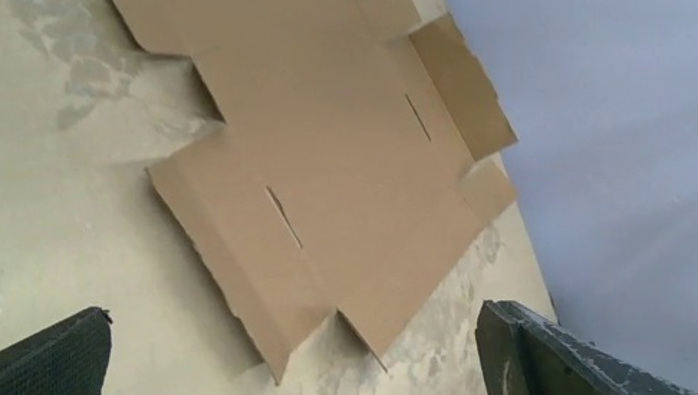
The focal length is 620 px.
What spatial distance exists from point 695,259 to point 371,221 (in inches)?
17.05

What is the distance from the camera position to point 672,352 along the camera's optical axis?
0.787 m

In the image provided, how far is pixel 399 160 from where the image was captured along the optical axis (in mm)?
666

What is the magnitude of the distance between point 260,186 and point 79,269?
0.171 m

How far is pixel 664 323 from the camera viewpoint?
78.9 cm

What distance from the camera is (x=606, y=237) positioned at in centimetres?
81.9

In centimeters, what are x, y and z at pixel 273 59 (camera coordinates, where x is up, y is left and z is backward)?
(12.7, 7.1, -57.3)

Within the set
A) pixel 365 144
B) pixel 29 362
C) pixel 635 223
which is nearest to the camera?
pixel 29 362

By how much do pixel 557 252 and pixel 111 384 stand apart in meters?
0.658

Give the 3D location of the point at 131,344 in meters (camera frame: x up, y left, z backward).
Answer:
(-0.096, 0.142, -0.397)

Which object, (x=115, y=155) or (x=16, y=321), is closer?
(x=16, y=321)

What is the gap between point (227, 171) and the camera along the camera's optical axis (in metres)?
0.495

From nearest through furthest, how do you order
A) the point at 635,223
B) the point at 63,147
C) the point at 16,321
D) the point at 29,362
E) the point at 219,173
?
the point at 29,362 → the point at 16,321 → the point at 63,147 → the point at 219,173 → the point at 635,223

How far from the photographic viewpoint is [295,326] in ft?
1.629

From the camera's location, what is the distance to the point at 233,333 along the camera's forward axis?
45.5 centimetres

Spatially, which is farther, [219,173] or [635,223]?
[635,223]

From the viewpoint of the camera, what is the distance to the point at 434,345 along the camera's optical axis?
618mm

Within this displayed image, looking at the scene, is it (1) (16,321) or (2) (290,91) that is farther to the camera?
(2) (290,91)

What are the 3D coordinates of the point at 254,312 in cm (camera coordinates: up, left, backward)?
(-8.8, 7.2, -46.9)

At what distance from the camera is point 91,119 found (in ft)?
1.390

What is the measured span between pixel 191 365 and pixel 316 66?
320 mm

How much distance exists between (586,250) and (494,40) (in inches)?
12.51

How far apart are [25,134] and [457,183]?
0.483 meters
